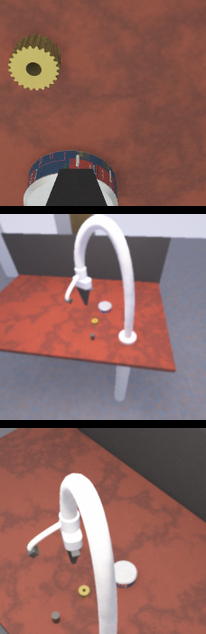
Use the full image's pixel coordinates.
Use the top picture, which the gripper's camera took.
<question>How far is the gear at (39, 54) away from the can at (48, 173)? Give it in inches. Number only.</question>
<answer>4.2</answer>
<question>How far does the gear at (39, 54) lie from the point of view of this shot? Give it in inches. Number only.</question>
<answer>8.7</answer>
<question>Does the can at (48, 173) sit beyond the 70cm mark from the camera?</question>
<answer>No</answer>
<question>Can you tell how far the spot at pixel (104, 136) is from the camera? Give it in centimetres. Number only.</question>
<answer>29.1</answer>
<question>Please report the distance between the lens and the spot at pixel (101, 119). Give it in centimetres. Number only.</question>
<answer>28.0</answer>
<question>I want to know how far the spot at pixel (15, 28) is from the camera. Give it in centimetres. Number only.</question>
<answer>23.0</answer>
